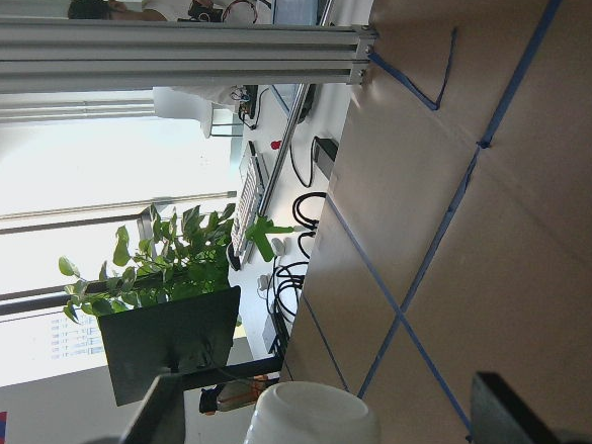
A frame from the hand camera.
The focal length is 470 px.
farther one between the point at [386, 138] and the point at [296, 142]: the point at [296, 142]
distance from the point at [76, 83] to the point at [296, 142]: 61 centimeters
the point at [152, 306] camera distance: 103 centimeters
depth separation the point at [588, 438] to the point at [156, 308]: 67 centimeters
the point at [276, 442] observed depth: 19 centimeters
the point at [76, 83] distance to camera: 47 centimeters
